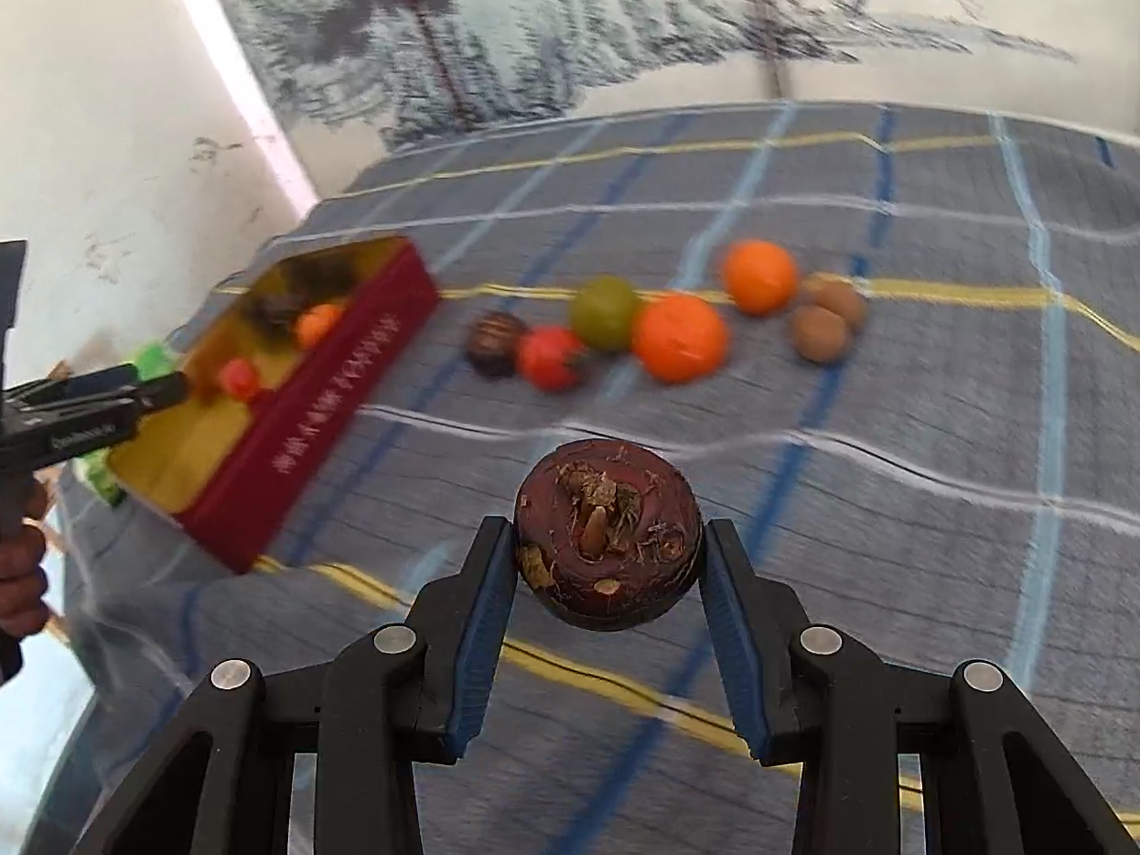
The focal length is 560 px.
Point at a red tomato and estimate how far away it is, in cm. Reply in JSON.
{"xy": [548, 357], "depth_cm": 26.0}
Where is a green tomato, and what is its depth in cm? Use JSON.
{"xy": [604, 308], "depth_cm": 26.6}
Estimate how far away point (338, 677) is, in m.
0.066
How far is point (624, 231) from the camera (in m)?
0.377
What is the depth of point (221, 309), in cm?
53.9
